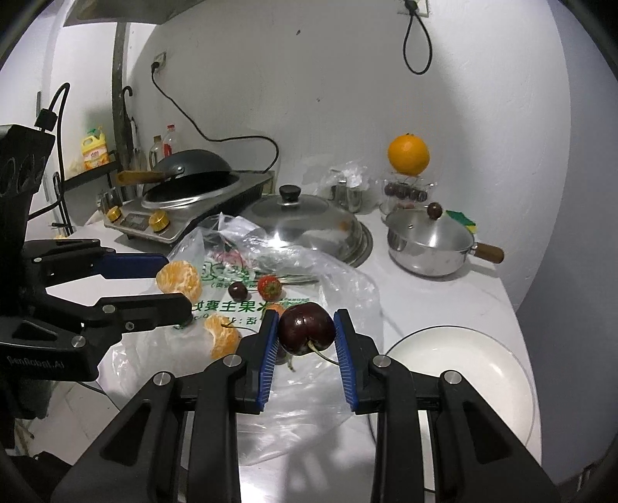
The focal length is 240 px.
For the domed lid @ <305, 226> and the cooker @ <185, 182>, which is farther from the camera? Answer: The cooker
For the orange @ <408, 154> and the strawberry @ <269, 286>, which is farther from the camera? Answer: The orange
For the dark cherry @ <307, 328> and the white plate @ <464, 348>, which is farther from the camera? Answer: The white plate
What gripper opening do I need for the strawberry @ <269, 286>? No need to be exact. Say it as you would aloud. Answer: Thirty-two millimetres
